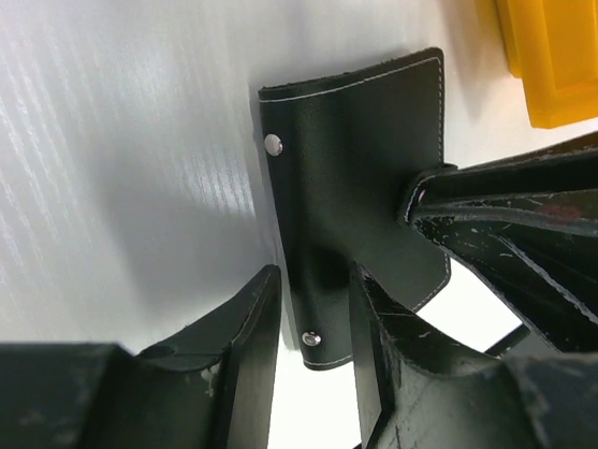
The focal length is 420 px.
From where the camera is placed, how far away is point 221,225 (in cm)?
13.6

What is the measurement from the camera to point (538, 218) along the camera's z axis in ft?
0.37

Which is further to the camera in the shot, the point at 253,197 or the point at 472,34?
the point at 472,34

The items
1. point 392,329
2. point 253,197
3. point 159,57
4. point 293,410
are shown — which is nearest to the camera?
point 392,329

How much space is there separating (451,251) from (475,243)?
13 mm

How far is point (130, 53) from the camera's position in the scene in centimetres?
10.8

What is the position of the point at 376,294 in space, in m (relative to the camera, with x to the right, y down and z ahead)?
(0.020, 0.018, 0.110)

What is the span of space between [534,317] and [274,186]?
3.71 inches

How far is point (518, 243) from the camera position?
0.13 m

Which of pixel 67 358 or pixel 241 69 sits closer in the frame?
pixel 67 358

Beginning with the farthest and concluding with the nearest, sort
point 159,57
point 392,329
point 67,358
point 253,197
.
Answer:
point 253,197
point 159,57
point 392,329
point 67,358

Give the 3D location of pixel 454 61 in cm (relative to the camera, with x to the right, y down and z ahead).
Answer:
(6.7, -7.0, 17.6)

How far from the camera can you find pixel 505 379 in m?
0.03

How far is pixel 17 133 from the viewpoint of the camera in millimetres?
100

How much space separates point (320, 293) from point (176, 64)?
8.8 centimetres

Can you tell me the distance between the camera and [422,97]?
152 millimetres

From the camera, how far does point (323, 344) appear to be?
158 millimetres

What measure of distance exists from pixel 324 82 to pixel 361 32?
3.1 cm

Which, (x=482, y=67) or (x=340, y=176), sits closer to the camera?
(x=340, y=176)

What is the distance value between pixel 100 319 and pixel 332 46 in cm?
11.3

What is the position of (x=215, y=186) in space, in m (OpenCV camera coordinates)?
(-0.026, -0.012, 0.131)

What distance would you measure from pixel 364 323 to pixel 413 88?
9.5cm

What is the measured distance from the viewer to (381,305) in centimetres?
10.1
